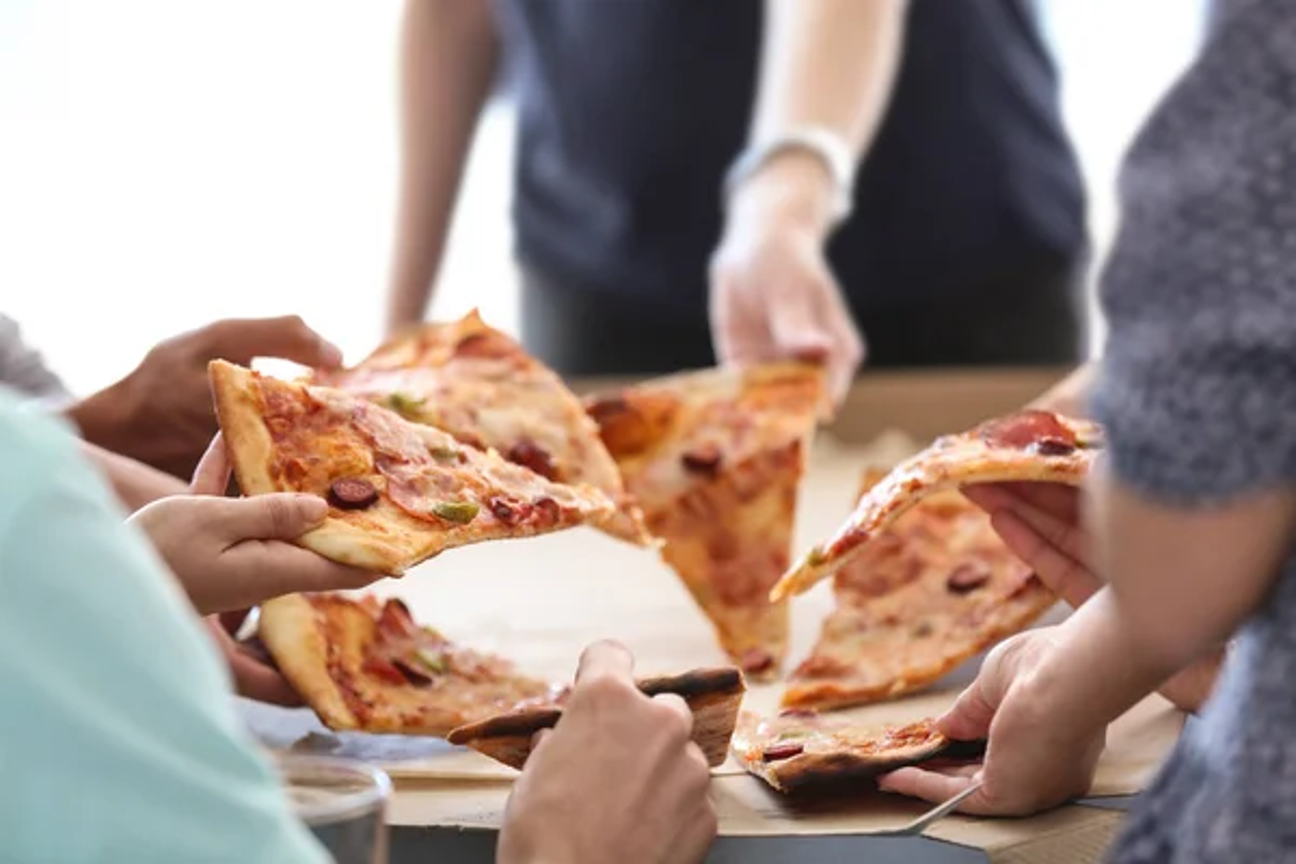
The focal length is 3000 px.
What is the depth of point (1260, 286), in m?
0.795
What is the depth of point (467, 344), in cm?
134.7
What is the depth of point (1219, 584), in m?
0.813
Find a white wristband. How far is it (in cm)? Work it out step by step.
Location: (811, 145)
Edges: (735, 160), (854, 167)
Span in pixels = sqrt((854 - 735)^2 + (167 - 160)^2) = 119 px
Actual span ≈ 6.5 cm
Distance = focal length * actual span / span in pixels = 3000 * 6.5 / 119 = 163.9 cm
